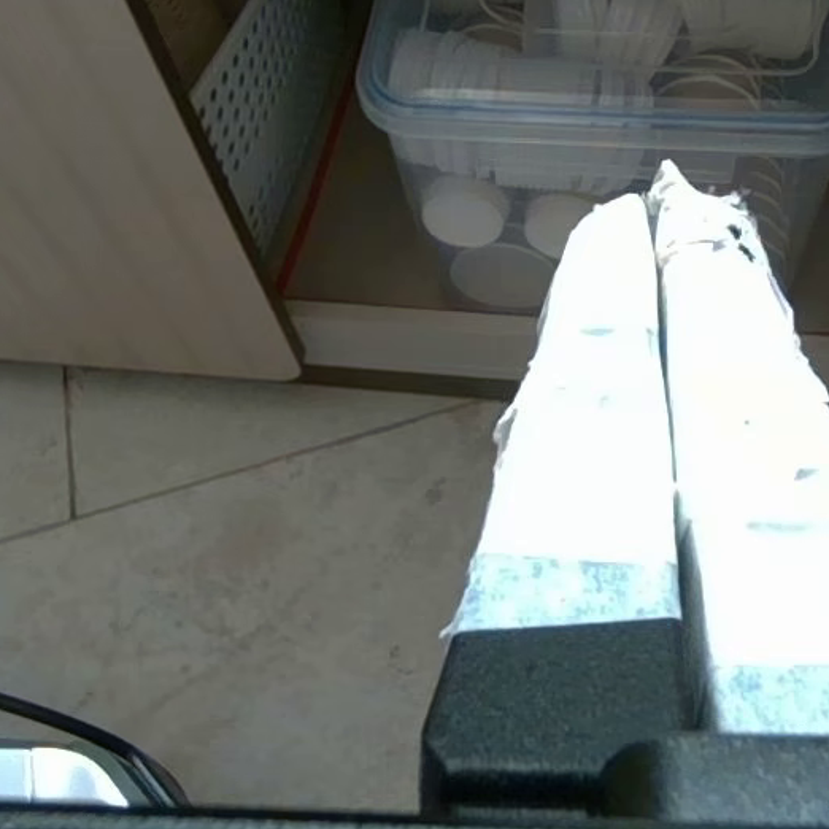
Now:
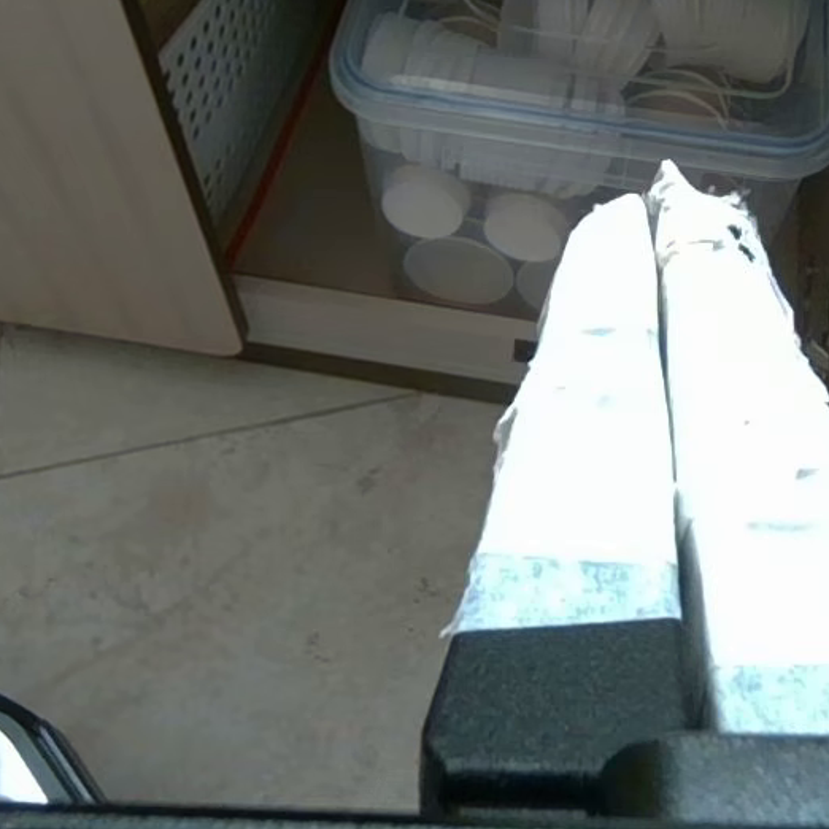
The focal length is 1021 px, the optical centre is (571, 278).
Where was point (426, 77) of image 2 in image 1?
[453, 87]
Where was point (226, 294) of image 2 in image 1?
[280, 320]
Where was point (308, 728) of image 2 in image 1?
[397, 739]
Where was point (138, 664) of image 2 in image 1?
[228, 688]
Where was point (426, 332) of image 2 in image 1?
[478, 340]
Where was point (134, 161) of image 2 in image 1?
[176, 199]
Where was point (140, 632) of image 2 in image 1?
[227, 657]
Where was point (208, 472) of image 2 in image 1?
[279, 495]
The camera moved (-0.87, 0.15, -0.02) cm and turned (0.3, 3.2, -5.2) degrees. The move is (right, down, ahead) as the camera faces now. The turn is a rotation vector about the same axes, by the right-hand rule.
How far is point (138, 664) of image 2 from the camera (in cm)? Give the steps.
In image 1: (228, 688)
Lens distortion: small
With the camera's turn undone = (228, 688) rotated by (-0.3, -3.2, 5.2) degrees = (125, 667)
Shift in x = 125 - 138 = -13 px
Pixels from centre = 125 - 571 = -446 px
Depth = (focal length · move right - pixels from centre · move ahead) / shift = (1021 · (-0.87) - (-446) · (-0.02)) / (-13) = (-888.27 - 8.92) / (-13) = -897.19 / (-13) = 69.0 cm
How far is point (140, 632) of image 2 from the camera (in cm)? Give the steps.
In image 1: (227, 657)
Lens distortion: small
With the camera's turn undone = (227, 657) rotated by (-0.3, -3.2, 5.2) degrees = (127, 635)
Shift in x = 127 - 140 = -13 px
Pixels from centre = 127 - 571 = -444 px
Depth = (focal length · move right - pixels from centre · move ahead) / shift = (1021 · (-0.87) - (-444) · (-0.02)) / (-13) = (-888.27 - 8.88) / (-13) = -897.15 / (-13) = 69.0 cm
